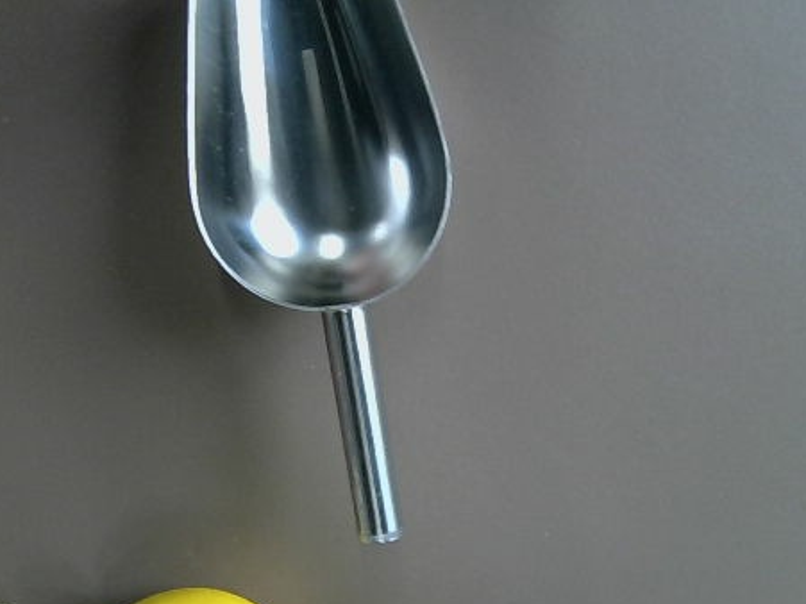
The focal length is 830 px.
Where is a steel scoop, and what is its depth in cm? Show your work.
Position in the image: (319, 152)
Endpoints: (215, 255), (426, 255)
Size in the image = 426 - 215 = 211 px
Real size ≈ 8.0 cm
Depth = focal length × real size / size in the image = 830 × 8.0 / 211 = 31.5 cm
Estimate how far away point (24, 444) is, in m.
0.376
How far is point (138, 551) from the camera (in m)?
0.392
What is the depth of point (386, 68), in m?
0.316
